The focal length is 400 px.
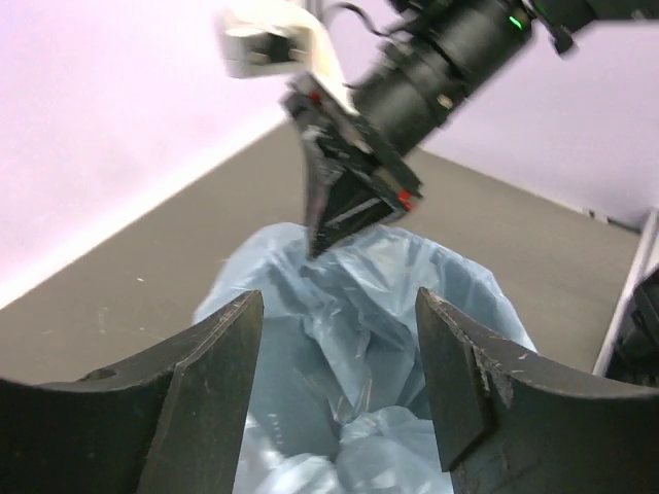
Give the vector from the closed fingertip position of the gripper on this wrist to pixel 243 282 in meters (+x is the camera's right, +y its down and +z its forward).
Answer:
(-0.066, 0.006, 0.136)

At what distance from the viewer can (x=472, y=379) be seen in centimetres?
8.6

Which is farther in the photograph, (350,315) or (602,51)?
(602,51)

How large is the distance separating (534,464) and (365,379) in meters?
0.324

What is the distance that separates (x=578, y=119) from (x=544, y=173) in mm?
114

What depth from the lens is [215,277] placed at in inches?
24.08

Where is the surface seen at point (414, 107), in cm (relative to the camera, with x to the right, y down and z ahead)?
(4.8, -8.4, 24.0)

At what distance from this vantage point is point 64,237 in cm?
64.0

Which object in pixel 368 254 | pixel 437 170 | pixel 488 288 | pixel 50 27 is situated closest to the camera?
pixel 488 288

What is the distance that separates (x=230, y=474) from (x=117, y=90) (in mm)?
660

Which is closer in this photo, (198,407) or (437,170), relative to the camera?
(198,407)

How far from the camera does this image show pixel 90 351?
1.747 ft

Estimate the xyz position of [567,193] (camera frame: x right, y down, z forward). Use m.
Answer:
(0.424, -0.098, 0.725)

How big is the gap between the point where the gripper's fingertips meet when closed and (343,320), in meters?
0.216

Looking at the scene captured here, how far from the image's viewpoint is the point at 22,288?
1.976 feet

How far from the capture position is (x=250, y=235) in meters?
0.669

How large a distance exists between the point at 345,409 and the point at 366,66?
2.370ft

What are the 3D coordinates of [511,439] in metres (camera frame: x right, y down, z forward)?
(0.030, 0.032, 0.067)

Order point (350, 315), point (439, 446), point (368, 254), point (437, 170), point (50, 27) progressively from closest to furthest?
1. point (439, 446)
2. point (368, 254)
3. point (350, 315)
4. point (50, 27)
5. point (437, 170)

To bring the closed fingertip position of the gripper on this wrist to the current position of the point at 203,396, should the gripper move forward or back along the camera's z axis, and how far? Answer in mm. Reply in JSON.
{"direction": "back", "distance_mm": 61}

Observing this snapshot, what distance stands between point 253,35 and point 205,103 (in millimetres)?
624

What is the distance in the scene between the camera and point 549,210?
0.697m

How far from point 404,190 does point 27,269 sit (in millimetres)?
629

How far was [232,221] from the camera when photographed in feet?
2.267

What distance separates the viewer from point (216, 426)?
9.7 cm

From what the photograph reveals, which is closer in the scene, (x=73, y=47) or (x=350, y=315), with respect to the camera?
(x=350, y=315)

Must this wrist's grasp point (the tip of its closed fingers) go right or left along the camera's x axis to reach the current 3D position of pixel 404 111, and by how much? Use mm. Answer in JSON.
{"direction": "right", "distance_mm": 41}
